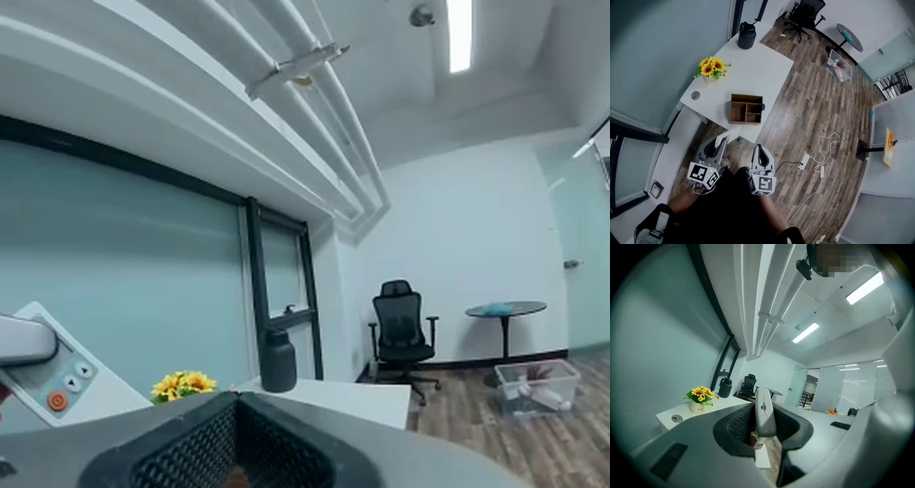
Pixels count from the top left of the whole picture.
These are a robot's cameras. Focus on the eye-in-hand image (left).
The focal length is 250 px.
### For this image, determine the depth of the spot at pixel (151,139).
0.89m.

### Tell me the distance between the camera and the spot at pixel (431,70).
2.59m.

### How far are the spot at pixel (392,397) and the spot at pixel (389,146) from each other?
3.24m.

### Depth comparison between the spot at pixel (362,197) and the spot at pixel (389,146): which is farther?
The spot at pixel (389,146).

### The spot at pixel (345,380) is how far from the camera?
2.20m.

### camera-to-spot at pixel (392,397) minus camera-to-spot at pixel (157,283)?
-0.31m.

